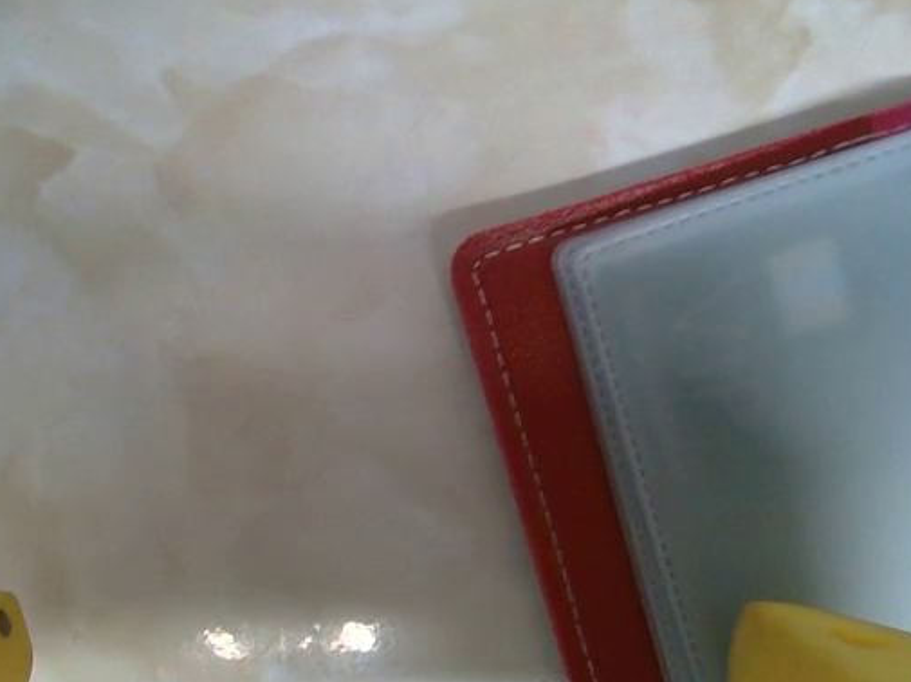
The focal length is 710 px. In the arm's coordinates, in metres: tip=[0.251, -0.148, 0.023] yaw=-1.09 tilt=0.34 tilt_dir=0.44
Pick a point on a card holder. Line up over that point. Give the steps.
Card holder: pixel (529, 479)
Going straight down, the gripper lands at: (377, 591)
Error right in the picture ~ 0.021 m
Error up in the picture ~ 0.018 m
Picture right, in the arm's axes = (cos(yaw), sin(yaw)) = (cos(-1.09), sin(-1.09)) = (0.462, -0.887)
Picture up, in the arm's axes = (-sin(yaw), cos(yaw)) = (0.887, 0.462)
Move = error right * picture right + error up * picture up = 0.021 * (0.462, -0.887) + 0.018 * (0.887, 0.462) = (0.026, -0.010) m
Target = tip + move = (0.251, -0.148) + (0.026, -0.010) = (0.277, -0.158) m
Length of the move = sqrt(0.026**2 + (-0.010)**2) = 0.028 m
Already lined up (within 0.02 m)? 0.028 >= 0.02, so no
